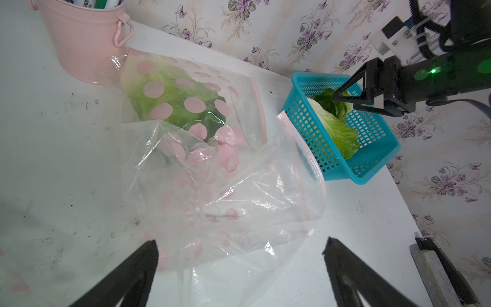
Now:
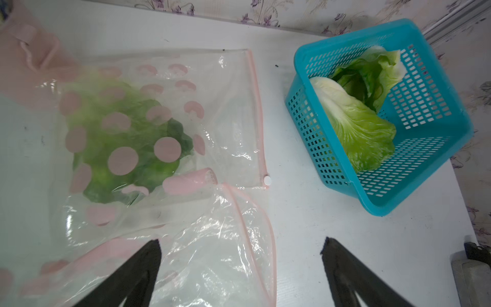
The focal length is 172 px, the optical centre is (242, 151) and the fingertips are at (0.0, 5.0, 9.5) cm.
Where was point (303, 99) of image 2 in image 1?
[298, 106]
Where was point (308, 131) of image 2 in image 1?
[305, 129]
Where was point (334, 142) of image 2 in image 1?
[325, 134]
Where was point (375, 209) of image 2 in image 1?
[357, 179]
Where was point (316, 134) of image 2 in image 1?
[311, 130]
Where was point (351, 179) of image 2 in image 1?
[340, 158]
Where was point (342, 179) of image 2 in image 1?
[334, 162]
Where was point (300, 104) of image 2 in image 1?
[295, 110]
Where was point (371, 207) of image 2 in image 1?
[354, 177]
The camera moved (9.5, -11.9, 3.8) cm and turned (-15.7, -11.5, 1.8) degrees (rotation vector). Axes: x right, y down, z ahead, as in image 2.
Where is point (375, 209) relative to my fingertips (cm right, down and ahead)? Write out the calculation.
Same point in image 1: (357, 179)
Lens distortion: small
Without the rotation = (357, 179) rotated by (15.7, 11.5, -1.8) degrees = (415, 127)
Shift in y = 127 - 209 = -82 px
Pixels from centre = 127 - 151 = -24 px
Depth = (focal length * move down - pixels from centre * move ahead) / shift = (172 * (-11.9) - (-24) * 3.8) / (-82) = (-2046.8 - (-91.2)) / (-82) = -1955.6 / (-82) = 23.8 cm
Right of the camera ~ 18.4 cm
Down from the camera ~ 7.6 cm
Offset = (right, down, depth) - fingertips = (18.4, 7.6, 23.8) - (0.0, 5.0, 9.5) = (18.4, 2.6, 14.3) cm
Would closing now pinch that exact spot? no
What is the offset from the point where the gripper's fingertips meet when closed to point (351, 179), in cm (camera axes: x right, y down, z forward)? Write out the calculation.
Same point in image 1: (340, 158)
Lens distortion: small
Without the rotation = (340, 158) rotated by (15.7, 11.5, -1.8) degrees = (396, 103)
Shift in y = 103 - 179 = -76 px
Pixels from centre = 103 - 151 = -48 px
Depth = (focal length * move down - pixels from centre * move ahead) / shift = (172 * (-11.9) - (-48) * 3.8) / (-76) = (-2046.8 - (-182.4)) / (-76) = -1864.4 / (-76) = 24.5 cm
Right of the camera ~ 15.5 cm
Down from the camera ~ 3.8 cm
Offset = (right, down, depth) - fingertips = (15.5, 3.8, 24.5) - (0.0, 5.0, 9.5) = (15.5, -1.2, 15.0) cm
Would closing now pinch that exact spot? no
